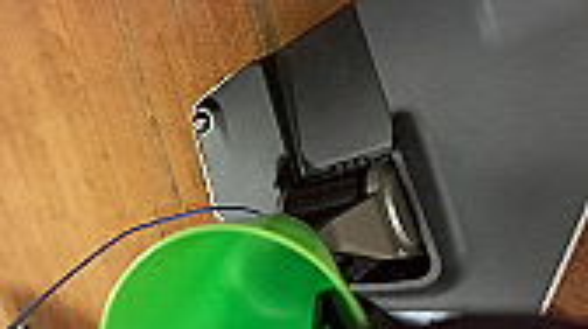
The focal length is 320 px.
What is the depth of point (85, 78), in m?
1.400
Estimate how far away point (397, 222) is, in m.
0.358
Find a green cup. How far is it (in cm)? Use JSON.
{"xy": [229, 285], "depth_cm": 17.3}
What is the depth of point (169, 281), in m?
0.149
